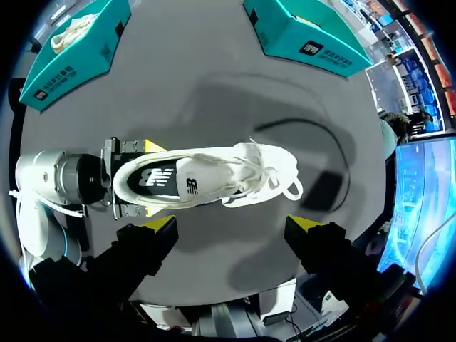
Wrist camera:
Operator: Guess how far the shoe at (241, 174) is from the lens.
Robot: 207 millimetres.
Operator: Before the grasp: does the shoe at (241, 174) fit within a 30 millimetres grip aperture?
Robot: No.
